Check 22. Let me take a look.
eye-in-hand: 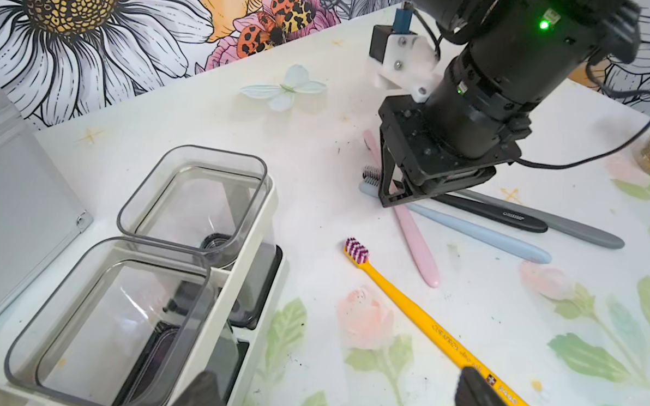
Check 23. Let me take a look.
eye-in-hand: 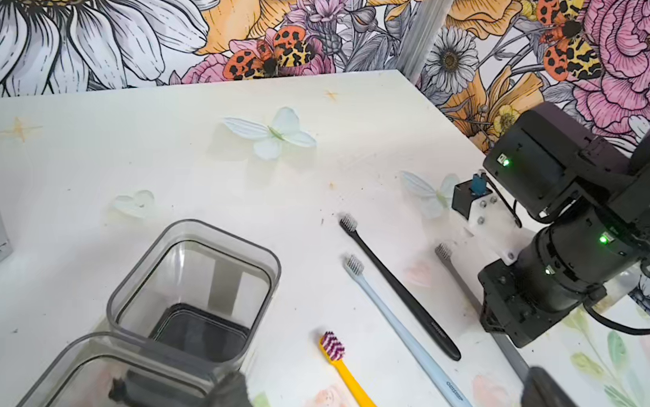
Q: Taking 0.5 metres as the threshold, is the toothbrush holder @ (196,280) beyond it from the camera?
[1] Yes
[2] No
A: 2
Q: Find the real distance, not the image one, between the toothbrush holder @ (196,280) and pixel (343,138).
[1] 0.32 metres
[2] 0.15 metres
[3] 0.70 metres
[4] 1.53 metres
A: 1
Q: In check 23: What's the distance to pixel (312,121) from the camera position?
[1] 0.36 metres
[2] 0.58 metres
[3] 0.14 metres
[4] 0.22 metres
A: 2
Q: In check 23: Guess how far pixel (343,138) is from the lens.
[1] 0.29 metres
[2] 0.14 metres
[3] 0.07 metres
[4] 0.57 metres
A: 4
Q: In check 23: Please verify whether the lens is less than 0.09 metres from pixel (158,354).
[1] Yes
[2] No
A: 2
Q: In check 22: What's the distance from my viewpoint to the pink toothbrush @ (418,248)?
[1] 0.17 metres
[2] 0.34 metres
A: 2
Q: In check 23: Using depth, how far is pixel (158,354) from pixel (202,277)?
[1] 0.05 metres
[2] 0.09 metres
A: 2
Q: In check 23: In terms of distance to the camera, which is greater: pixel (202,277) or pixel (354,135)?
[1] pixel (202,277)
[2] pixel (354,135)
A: 2
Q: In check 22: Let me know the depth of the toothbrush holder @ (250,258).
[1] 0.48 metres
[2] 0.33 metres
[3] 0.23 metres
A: 3
